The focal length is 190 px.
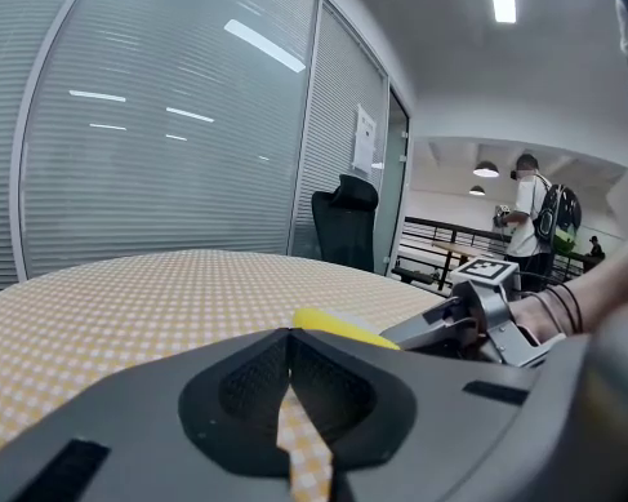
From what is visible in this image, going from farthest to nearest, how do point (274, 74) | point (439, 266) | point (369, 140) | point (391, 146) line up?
point (439, 266), point (391, 146), point (369, 140), point (274, 74)

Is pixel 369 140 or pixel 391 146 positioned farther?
pixel 391 146

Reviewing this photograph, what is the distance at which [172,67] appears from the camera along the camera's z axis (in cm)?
36.3

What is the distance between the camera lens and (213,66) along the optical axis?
46.1 centimetres

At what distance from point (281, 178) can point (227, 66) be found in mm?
525

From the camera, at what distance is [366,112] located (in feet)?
4.286

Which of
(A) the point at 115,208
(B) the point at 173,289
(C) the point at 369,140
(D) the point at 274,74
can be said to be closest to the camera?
(B) the point at 173,289

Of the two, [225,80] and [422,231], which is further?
[422,231]

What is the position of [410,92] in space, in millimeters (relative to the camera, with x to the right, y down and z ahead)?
(1332, -1997, 1995)

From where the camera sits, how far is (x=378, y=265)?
8.256ft

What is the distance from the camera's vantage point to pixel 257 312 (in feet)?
1.012

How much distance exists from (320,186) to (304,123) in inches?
14.02

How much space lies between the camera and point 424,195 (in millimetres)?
3090

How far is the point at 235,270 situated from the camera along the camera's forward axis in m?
0.463

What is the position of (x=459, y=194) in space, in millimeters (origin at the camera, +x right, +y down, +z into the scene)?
(2398, -870, 2810)

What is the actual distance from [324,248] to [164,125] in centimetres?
80.9

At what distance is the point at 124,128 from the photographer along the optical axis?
0.334m

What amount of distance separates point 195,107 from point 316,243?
3.030 feet

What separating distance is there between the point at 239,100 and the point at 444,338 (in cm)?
87.8

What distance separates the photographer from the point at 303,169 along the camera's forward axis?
37.23 inches

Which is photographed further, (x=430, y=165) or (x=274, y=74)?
(x=430, y=165)

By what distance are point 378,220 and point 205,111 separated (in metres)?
2.091

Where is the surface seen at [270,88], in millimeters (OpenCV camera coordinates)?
(-165, -699, 663)
